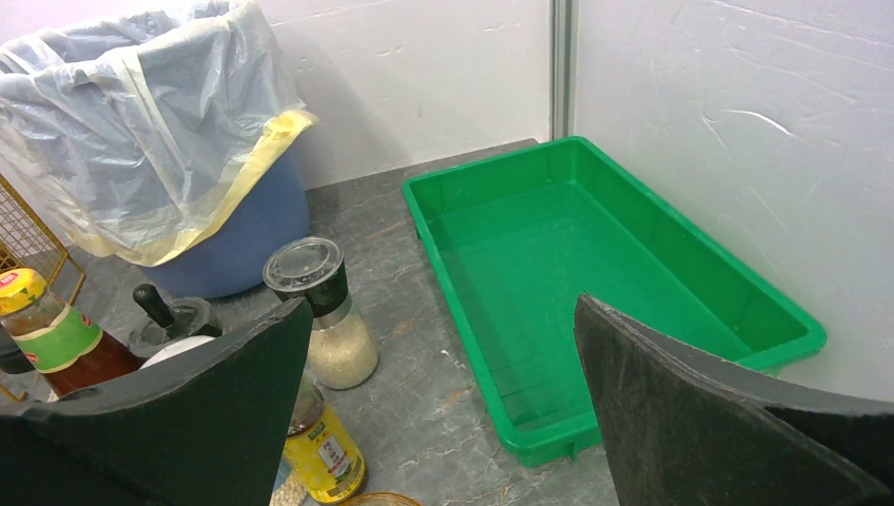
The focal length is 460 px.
What would the camera-frame (x right, y down, z forward) coordinates of the small bottle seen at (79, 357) be, in centimetres, if you shifted the origin to the gripper's fingertips?
-24.9, 5.4, 16.0

In centimetres, what is the displacement from the camera's optical center to the jar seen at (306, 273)? Use the axes x right, y down, z forward.
-10.4, 1.5, 34.1

